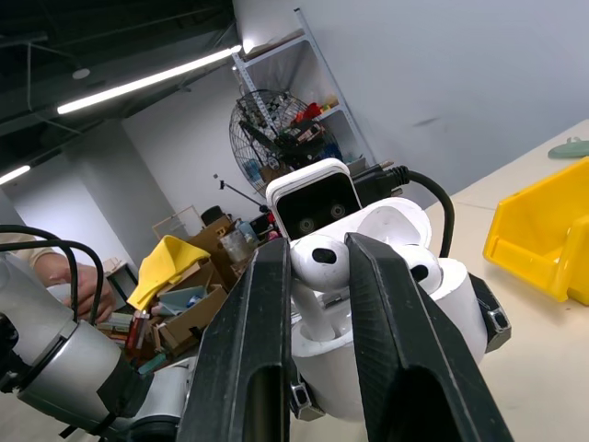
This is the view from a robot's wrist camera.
Depth estimate for the single earbud near <317, 261>, please. Roughly is fine.
Close to 0.09 metres.

What's the distance from my viewpoint to the point at <400, 258>? Roughly is fine.
About 0.08 metres.

Of the two, the point at <301, 199> and the point at <533, 247>, which one is farther back?
The point at <533, 247>, it's more distant.

How far off is the point at <294, 253> from whoever took this picture? Roughly is fine.
The depth is 0.10 metres.

What is the true 3D distance from the point at <400, 258> to the single earbud near <317, 261>? Roughly is fine.
0.02 metres

Depth difference? the point at <159, 385> vs. the point at <464, 299>. Roughly is fine.
Depth difference is 0.20 metres.

